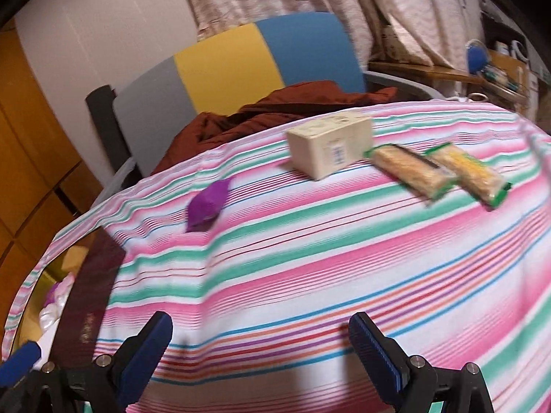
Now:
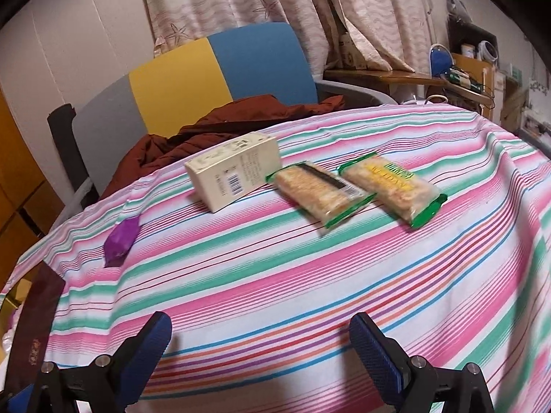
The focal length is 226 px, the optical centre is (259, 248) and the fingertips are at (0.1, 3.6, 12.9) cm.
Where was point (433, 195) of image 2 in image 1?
[502, 182]
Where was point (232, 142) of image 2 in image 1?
[328, 116]
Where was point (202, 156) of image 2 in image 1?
[303, 126]
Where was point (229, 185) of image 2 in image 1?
[332, 156]
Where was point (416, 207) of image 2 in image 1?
[492, 191]
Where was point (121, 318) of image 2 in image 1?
[224, 283]
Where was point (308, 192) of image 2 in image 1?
[411, 168]
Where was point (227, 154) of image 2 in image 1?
[332, 126]
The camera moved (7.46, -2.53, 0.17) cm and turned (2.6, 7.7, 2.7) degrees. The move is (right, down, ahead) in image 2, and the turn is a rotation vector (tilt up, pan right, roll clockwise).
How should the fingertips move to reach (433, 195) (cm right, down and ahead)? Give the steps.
In image 1: (502, 182)
Lens distortion: too large to triangulate
Depth by eye ≈ 14.9 cm
Right of the camera ≈ 15.1 cm
Down from the camera ≈ -4.7 cm
From the fingertips = (right, down, depth) - fingertips = (15.1, -4.7, 14.9) - (0.1, 3.6, 12.9) = (15.0, -8.3, 2.0) cm
Is that point where the fingertips would close? no
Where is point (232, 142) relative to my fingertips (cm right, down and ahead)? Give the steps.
In image 1: (328, 116)
Lens distortion: too large to triangulate
Depth by eye ≈ 23.7 cm
Right of the camera ≈ -3.1 cm
Down from the camera ≈ -12.2 cm
From the fingertips = (right, down, depth) - fingertips = (-3.1, -12.2, 23.7) - (0.1, 3.6, 12.9) = (-3.2, -15.8, 10.8) cm
Is that point where the fingertips would close? no
